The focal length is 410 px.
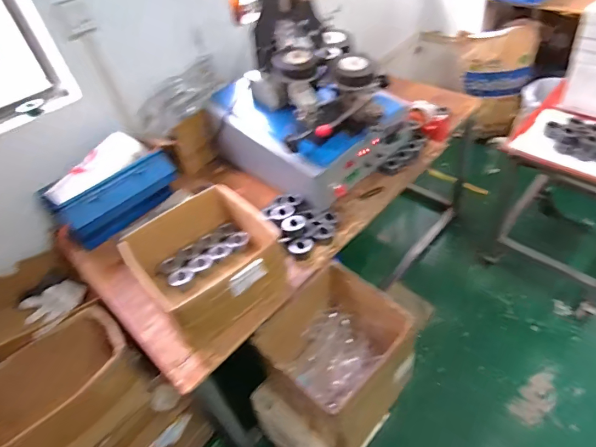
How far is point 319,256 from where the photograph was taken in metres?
1.184

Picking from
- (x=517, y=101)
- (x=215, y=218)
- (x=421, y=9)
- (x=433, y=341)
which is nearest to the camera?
(x=215, y=218)

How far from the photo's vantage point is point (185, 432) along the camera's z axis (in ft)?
4.278

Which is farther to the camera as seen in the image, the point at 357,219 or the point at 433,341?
the point at 433,341

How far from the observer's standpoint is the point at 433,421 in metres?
1.481

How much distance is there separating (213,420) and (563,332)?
4.349 feet

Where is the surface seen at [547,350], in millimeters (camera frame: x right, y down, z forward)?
(898, 450, 1452)

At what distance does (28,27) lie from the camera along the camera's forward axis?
1.177 metres

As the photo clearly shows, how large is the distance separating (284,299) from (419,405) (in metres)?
0.783

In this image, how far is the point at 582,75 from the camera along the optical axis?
133.7cm

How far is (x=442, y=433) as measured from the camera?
145.3 cm

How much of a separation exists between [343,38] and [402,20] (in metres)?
1.496

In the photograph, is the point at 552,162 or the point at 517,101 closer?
the point at 552,162

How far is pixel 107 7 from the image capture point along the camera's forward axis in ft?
4.819

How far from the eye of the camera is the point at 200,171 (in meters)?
1.487

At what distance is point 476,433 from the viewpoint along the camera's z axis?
1.417m

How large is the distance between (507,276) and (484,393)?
51.0 cm

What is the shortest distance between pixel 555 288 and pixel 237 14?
166.9 cm

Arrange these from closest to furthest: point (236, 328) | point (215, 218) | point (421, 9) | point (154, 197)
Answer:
point (236, 328)
point (215, 218)
point (154, 197)
point (421, 9)

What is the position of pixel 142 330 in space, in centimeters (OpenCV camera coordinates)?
(-40.3, 27.5, 111.3)

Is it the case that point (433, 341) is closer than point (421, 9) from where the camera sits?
Yes

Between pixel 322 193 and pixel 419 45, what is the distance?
1623mm

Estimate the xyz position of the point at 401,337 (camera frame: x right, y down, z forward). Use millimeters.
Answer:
(249, 266, 973)
